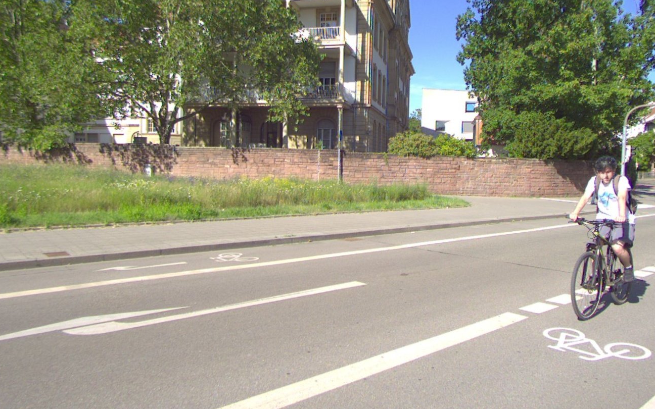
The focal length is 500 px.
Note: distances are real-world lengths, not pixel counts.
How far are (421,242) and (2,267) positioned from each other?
791cm

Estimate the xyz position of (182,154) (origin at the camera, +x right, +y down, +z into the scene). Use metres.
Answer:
(-8.87, -2.96, 30.35)

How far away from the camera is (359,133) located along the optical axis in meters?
40.6

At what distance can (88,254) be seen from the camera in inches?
328

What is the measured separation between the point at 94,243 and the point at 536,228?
1172 cm

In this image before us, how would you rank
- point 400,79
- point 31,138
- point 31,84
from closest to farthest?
1. point 31,84
2. point 31,138
3. point 400,79

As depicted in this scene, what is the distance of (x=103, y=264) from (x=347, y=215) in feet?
27.3

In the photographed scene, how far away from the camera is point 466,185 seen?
95.8ft

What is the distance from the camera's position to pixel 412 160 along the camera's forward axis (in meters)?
28.6

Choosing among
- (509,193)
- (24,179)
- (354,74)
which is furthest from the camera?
(354,74)

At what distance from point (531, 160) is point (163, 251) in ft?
87.0

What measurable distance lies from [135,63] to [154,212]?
848 inches

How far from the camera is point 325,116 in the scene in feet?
136

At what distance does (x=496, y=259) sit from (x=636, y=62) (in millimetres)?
30878

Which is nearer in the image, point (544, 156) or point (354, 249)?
point (354, 249)

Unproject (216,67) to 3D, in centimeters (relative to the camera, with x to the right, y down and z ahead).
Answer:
(-653, -772, 2897)

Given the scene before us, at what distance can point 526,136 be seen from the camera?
31227 mm

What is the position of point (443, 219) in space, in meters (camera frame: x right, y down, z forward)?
(3.54, 0.44, 15.33)

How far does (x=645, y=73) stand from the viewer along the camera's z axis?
33141mm

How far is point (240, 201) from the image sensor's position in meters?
15.8

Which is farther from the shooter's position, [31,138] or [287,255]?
[31,138]

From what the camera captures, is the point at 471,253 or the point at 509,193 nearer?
the point at 471,253

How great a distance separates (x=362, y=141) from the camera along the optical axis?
1599 inches
